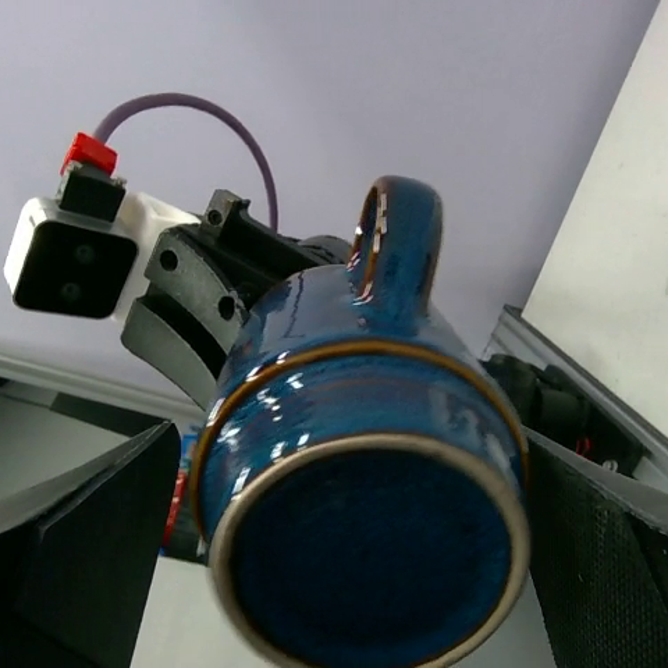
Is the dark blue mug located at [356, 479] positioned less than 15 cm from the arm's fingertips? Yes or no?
Yes.
